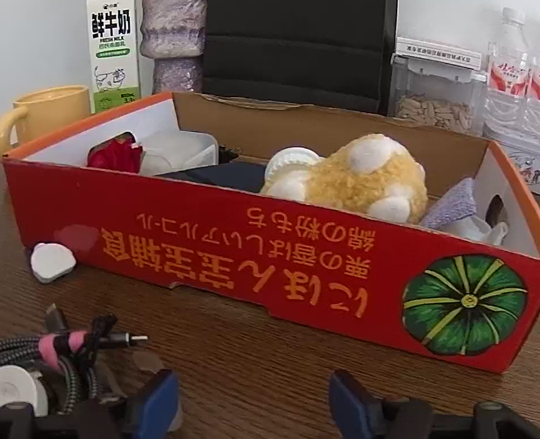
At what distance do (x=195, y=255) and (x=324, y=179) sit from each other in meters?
0.080

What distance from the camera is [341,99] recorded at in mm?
526

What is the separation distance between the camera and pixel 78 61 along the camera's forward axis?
31.76 inches

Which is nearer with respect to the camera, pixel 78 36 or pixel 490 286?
pixel 490 286

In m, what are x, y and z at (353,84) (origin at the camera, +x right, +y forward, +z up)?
(0.105, 0.515, 0.172)

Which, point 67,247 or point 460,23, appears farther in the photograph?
point 460,23

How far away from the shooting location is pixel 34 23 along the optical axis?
811 millimetres

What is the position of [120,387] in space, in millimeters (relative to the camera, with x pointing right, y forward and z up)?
(-67, 169, -73)

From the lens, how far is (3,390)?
0.461 ft

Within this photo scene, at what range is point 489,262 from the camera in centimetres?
16.4

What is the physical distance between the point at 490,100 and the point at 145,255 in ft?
1.601

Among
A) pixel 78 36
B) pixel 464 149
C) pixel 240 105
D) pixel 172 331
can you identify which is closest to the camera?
pixel 172 331

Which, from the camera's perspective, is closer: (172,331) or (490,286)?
(490,286)

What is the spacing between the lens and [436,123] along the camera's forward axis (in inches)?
19.01

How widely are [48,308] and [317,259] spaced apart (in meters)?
0.142

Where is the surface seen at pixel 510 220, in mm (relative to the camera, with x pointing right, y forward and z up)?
(151, 238, 4)

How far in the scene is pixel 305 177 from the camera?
234 mm

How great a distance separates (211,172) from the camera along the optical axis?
0.971ft

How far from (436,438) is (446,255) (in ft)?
0.334

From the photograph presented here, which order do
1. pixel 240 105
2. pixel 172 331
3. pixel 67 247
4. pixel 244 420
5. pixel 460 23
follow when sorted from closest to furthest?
1. pixel 244 420
2. pixel 172 331
3. pixel 67 247
4. pixel 240 105
5. pixel 460 23

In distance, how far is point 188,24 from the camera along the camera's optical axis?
56.8cm

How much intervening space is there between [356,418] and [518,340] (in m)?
0.126

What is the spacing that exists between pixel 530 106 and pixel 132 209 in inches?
20.49
